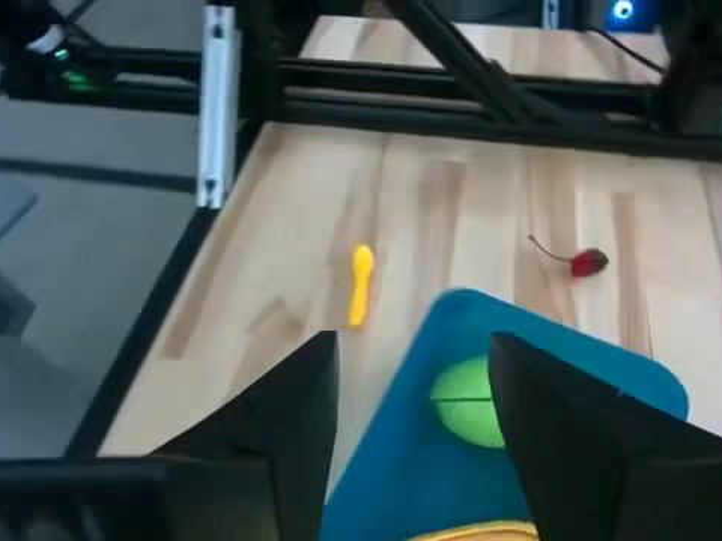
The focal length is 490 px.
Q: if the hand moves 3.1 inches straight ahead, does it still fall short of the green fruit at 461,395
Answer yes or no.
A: Yes.
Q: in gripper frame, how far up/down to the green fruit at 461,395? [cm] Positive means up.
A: -9.2
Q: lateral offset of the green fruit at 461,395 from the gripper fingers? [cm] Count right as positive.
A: 3.0
